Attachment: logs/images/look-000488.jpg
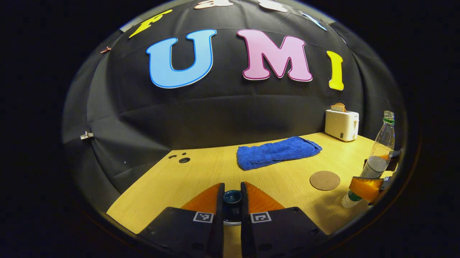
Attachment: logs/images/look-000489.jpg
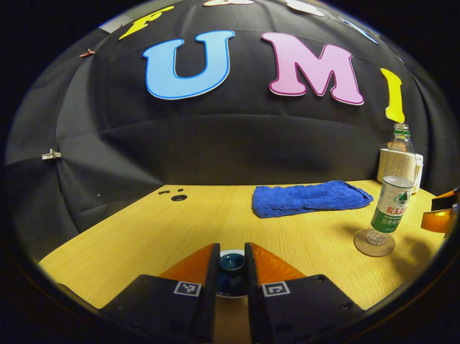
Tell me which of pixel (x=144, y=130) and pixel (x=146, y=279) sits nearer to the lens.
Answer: Pixel (x=146, y=279).
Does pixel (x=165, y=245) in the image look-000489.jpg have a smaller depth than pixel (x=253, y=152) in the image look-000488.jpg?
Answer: Yes.
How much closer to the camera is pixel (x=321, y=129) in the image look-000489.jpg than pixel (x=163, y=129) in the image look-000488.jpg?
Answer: 94 millimetres.
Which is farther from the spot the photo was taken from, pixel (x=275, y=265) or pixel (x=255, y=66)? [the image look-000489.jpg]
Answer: Pixel (x=255, y=66).
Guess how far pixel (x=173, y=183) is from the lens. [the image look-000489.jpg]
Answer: ~589 millimetres.
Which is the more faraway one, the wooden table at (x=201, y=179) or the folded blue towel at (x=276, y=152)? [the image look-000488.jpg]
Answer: The folded blue towel.
